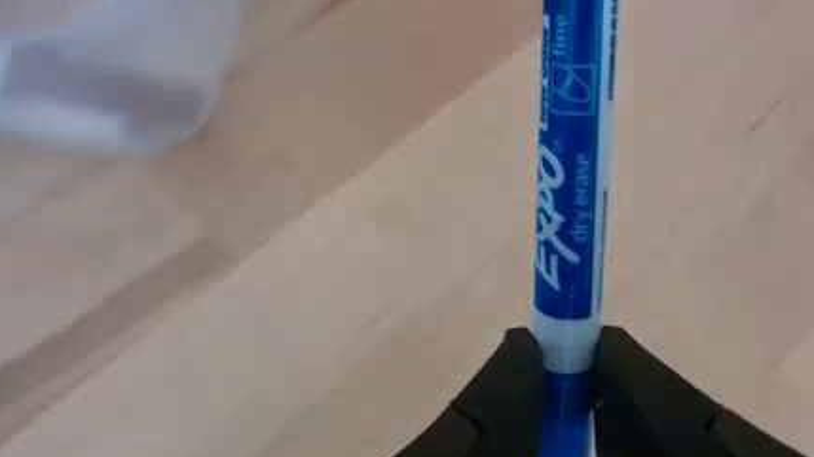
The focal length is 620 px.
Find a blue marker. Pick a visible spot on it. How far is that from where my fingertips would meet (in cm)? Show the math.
Where the fingertips would meet: pixel (544, 357), depth ~ 11.0 cm
Blue marker: pixel (575, 150), depth ~ 8.3 cm
Forward = object depth - fingertip depth = 8.3 - 11.0 = -2.7 cm
Right of the fingertips ~ 0.2 cm
Down from the fingertips ~ -3.3 cm
Total distance = sqrt(forward**2 + right**2 + down**2) = sqrt((-2.7)**2 + 0.2**2 + (-3.3)**2) = 4.3 cm
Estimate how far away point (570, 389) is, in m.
0.093
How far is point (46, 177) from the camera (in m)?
0.178
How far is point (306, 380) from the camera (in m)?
0.184
